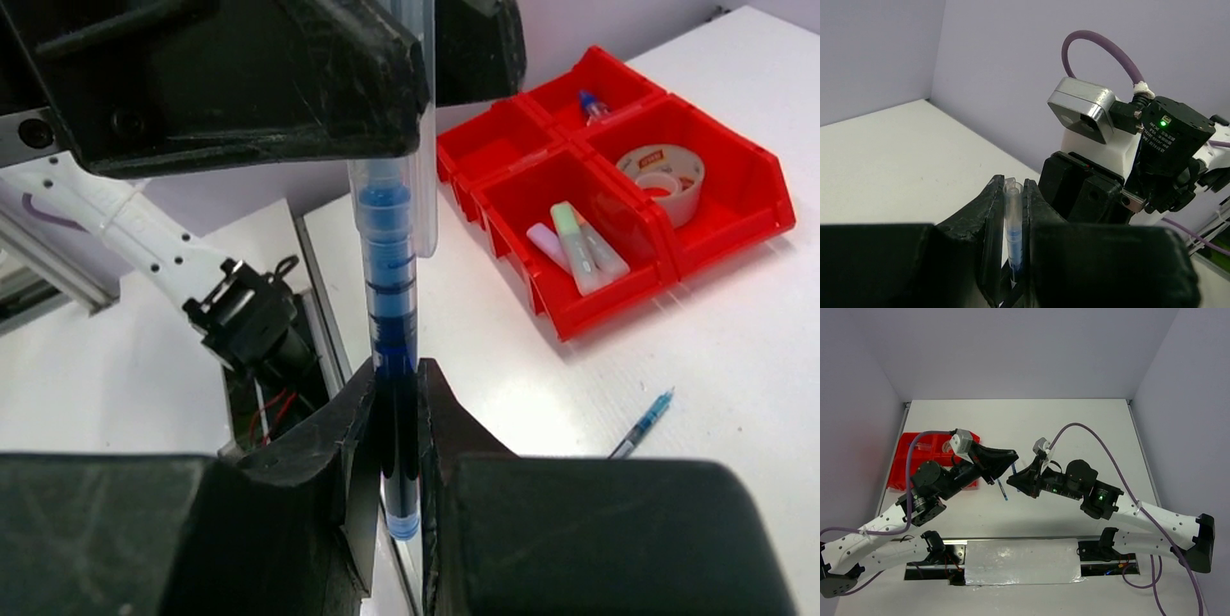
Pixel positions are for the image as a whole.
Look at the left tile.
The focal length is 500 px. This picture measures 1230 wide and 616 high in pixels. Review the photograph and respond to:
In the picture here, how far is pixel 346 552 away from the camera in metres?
0.079

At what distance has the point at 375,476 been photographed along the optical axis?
121 mm

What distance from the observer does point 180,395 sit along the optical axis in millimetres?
573

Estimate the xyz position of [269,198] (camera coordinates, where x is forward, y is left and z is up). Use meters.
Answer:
(0.723, 0.218, 0.153)

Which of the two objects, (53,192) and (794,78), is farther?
(794,78)

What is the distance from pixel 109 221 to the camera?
0.403m

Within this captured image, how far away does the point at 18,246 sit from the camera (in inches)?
24.60

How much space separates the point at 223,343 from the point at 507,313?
272 millimetres

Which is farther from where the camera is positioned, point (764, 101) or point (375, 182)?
point (764, 101)

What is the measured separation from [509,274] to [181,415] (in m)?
0.394

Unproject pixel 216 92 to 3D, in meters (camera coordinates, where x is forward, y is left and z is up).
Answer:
(0.084, 0.034, 0.035)

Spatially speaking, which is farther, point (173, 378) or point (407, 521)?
point (173, 378)

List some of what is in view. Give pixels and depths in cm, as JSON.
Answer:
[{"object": "tape roll", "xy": [683, 195], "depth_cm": 48.5}, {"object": "blue pen", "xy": [591, 103], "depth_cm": 63.3}, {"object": "red tray", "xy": [612, 305], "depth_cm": 45.3}]

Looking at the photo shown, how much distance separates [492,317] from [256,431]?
26.9cm

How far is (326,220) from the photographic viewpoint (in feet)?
2.263

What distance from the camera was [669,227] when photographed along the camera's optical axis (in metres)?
0.438

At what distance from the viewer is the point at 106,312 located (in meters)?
0.700

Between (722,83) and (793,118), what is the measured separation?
0.337 feet
